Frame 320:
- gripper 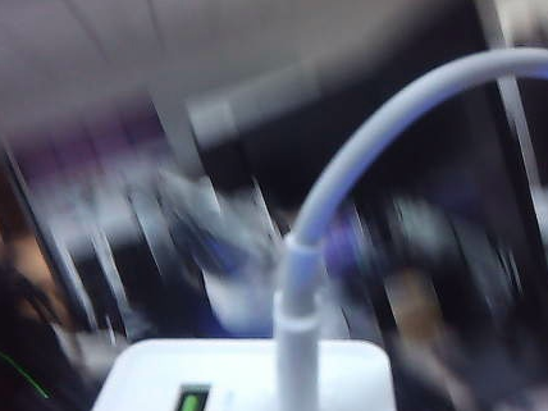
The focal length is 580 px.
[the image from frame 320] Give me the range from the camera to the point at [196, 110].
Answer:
That's 426.0 centimeters.
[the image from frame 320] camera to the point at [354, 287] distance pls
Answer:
It's about 130.4 centimeters away.
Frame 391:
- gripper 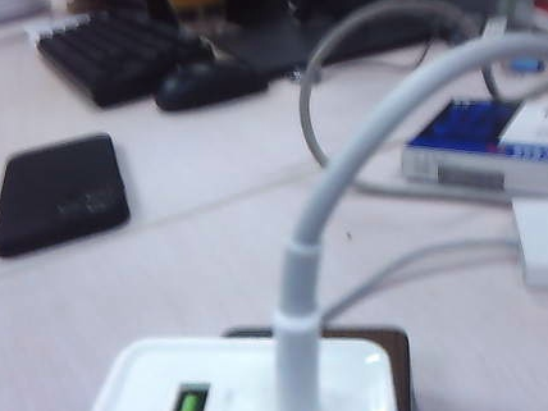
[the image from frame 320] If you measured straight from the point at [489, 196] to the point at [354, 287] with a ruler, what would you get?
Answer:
About 47.5 centimeters apart.
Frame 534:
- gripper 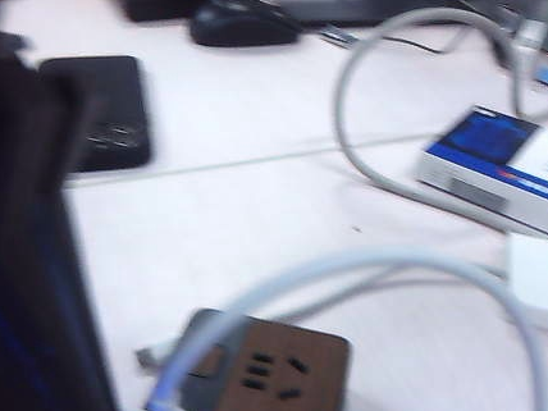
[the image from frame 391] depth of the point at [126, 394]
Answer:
Around 9.1 centimeters.
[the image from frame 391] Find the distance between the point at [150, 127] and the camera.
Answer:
About 55.0 centimeters from the camera.
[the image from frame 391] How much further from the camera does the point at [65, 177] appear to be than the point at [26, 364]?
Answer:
About 15.4 centimeters.
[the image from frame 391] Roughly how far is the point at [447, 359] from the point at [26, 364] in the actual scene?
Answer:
They're about 19.1 centimeters apart.
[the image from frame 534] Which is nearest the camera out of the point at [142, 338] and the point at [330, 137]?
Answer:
Should be the point at [142, 338].
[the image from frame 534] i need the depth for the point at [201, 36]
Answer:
The depth is 57.3 centimeters.
